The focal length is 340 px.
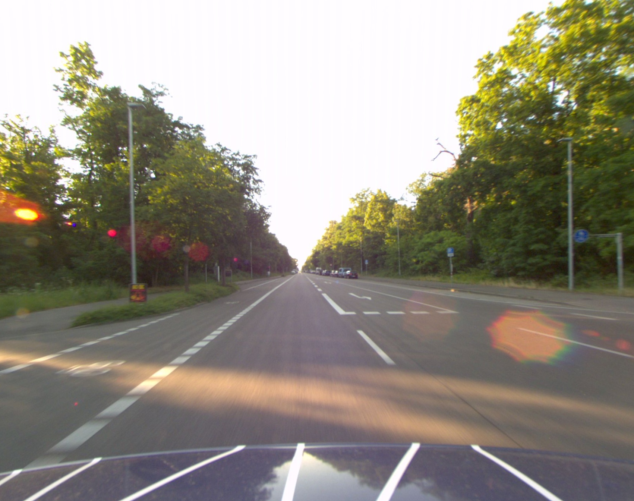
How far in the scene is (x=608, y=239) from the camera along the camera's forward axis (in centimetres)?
2002

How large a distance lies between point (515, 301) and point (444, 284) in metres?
13.8

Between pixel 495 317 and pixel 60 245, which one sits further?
pixel 60 245

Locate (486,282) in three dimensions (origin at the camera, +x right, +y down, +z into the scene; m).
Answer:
(13.72, 2.69, 28.09)

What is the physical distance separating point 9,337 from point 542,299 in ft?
72.6

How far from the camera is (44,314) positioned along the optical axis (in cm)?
1403

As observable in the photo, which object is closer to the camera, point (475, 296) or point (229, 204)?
point (229, 204)

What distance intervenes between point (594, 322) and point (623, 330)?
155cm

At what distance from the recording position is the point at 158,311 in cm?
1337

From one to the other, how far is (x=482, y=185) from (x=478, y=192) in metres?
0.61

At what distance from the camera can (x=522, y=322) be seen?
10.5 metres

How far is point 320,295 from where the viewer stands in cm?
2064

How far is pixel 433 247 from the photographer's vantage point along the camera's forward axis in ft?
144

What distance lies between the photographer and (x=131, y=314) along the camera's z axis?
12.3 m

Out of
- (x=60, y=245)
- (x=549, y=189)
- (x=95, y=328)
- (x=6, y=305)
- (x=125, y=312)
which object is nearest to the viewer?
(x=95, y=328)

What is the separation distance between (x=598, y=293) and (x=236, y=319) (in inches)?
715

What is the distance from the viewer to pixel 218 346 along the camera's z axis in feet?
24.6

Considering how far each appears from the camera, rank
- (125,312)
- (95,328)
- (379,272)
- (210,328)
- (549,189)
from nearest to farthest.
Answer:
(210,328), (95,328), (125,312), (549,189), (379,272)

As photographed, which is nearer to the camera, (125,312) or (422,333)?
(422,333)

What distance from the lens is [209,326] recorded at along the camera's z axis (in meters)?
10.5

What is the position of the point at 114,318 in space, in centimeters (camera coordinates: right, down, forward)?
(-734, 245, 1177)

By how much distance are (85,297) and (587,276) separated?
29899 mm

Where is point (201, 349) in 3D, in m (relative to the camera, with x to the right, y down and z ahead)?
(-2.60, 2.22, 7.36)
